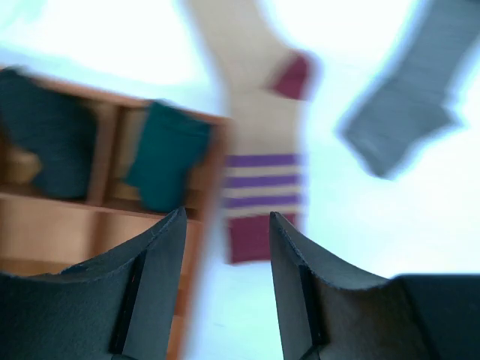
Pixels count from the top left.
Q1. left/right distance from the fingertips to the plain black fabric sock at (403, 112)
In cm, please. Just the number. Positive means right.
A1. +18.2

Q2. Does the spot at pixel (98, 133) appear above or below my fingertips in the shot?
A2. above

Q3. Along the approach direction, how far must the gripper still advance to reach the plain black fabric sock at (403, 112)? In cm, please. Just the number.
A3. 17.9

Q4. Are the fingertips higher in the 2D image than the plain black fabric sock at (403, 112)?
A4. no

